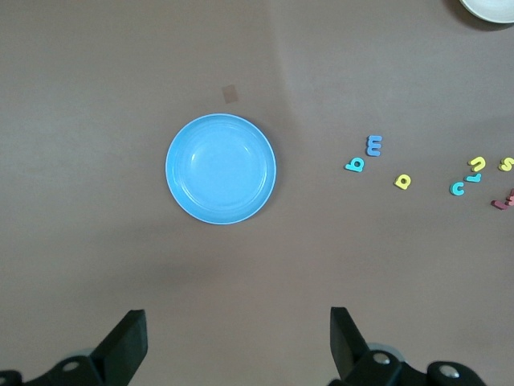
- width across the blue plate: 19.7 centimetres
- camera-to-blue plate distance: 57.4 centimetres
